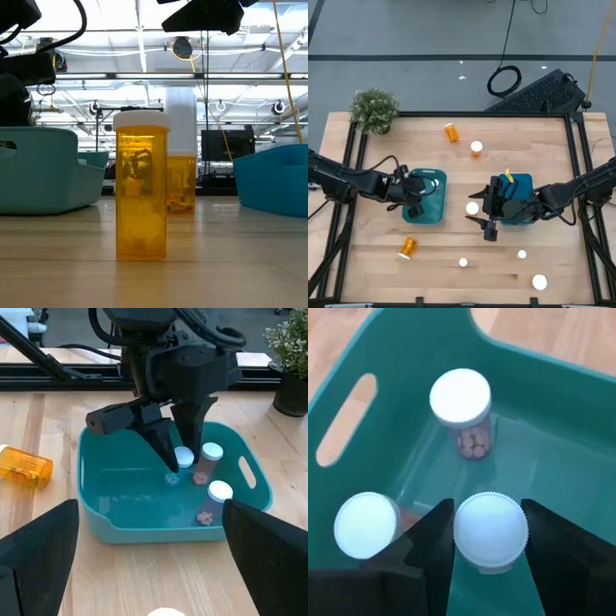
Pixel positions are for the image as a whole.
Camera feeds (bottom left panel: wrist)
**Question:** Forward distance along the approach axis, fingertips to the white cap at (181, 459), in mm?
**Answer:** 210

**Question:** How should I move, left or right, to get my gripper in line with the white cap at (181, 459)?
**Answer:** right

